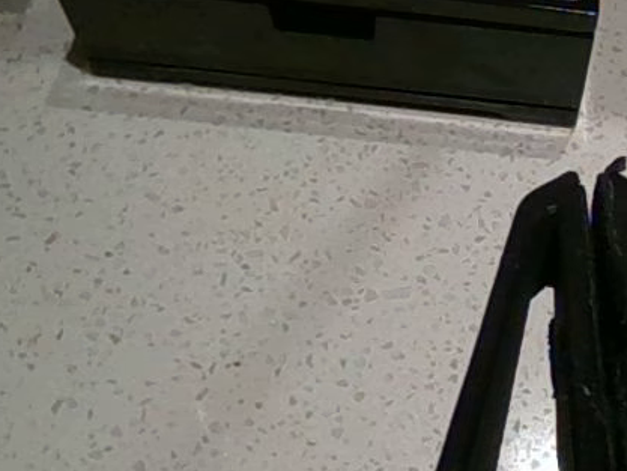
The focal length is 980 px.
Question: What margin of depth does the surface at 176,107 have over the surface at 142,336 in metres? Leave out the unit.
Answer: 0.058

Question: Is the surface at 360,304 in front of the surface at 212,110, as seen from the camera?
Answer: Yes.

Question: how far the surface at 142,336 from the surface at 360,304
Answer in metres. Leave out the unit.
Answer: 0.081

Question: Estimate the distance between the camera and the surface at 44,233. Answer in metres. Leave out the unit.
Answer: 0.412

